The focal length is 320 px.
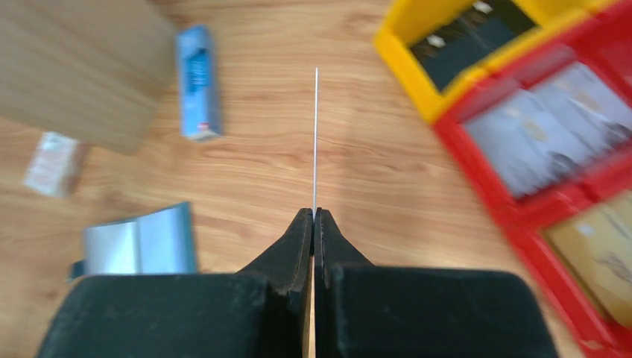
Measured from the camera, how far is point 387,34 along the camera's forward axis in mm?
344

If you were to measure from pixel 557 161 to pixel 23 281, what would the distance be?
2.414ft

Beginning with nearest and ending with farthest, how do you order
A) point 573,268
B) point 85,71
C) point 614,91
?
point 573,268 < point 614,91 < point 85,71

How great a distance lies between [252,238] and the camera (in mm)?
393

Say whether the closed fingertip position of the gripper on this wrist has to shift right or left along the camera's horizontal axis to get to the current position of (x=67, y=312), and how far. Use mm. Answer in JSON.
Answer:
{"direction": "left", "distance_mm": 19}

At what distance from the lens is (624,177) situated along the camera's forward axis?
228 mm

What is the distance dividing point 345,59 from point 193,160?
0.806 ft

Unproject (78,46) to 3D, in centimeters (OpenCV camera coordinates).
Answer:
(-26.6, -14.8, 36.0)

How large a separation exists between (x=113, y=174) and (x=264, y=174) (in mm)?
254

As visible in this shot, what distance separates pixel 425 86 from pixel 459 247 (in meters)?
0.165

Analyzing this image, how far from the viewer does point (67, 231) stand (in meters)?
0.490

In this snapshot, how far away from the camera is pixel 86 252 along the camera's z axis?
1.377 feet

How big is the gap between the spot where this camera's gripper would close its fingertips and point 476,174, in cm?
21.7

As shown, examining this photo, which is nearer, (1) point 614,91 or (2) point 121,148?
(1) point 614,91

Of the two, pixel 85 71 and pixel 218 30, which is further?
pixel 218 30

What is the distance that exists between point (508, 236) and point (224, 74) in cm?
40.1

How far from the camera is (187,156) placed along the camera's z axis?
1.470 feet

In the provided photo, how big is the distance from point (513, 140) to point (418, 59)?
134mm

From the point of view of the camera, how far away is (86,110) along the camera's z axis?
396mm

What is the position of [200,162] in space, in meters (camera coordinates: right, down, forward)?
(-0.154, -0.021, 0.439)

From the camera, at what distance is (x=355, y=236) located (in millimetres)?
355

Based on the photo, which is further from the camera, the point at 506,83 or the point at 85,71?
the point at 85,71

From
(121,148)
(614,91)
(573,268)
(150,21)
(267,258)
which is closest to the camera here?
(267,258)

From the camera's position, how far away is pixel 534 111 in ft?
1.038

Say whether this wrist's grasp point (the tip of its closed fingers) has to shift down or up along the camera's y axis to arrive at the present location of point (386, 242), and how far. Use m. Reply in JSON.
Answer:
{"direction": "down", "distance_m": 0.052}

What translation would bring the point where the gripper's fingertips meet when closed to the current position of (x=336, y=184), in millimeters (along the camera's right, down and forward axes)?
(34, -9, 225)

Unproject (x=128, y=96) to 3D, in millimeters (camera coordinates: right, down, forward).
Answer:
(-252, -110, 435)
